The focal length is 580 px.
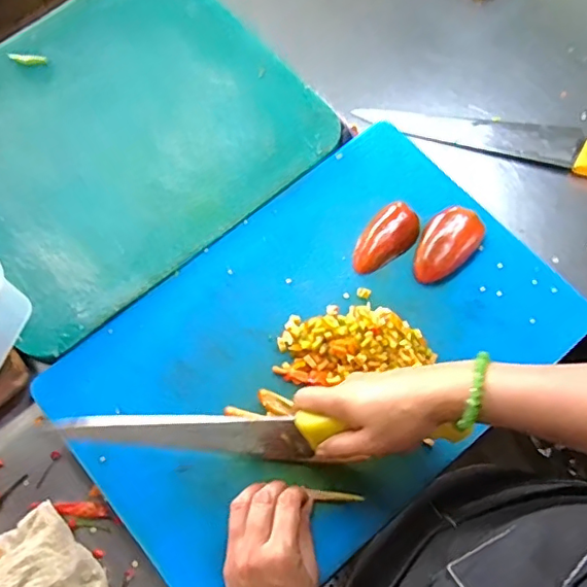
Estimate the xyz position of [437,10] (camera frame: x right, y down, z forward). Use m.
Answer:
(0.169, -0.331, 0.697)

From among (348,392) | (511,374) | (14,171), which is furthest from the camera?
(14,171)

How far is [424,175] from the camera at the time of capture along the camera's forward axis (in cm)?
59.8

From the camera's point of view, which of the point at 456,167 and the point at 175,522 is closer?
the point at 175,522

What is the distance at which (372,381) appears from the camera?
43.3 centimetres

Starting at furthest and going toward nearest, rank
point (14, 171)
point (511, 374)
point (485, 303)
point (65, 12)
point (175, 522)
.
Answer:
point (65, 12) > point (14, 171) > point (485, 303) > point (175, 522) > point (511, 374)

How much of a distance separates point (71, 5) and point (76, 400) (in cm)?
45.2

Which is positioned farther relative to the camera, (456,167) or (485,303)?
(456,167)

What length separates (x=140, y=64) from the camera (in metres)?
0.64

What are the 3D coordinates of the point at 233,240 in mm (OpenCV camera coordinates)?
(-59, -52, 575)

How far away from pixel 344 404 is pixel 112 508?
0.742ft

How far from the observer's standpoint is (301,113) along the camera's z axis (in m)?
0.61

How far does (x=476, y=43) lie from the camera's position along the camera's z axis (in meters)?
0.67

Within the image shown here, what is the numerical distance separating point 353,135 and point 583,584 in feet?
1.66

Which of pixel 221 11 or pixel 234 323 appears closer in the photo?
pixel 234 323

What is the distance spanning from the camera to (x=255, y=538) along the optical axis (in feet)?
1.38

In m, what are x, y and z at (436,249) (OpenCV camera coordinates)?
(0.134, -0.041, 0.542)

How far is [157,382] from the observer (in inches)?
20.41

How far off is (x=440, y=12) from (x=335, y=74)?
0.14 m

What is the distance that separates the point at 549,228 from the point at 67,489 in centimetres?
53.3

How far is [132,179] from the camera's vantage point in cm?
59.9

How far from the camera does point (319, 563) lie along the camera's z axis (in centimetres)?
45.8

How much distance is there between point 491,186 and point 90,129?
16.80 inches
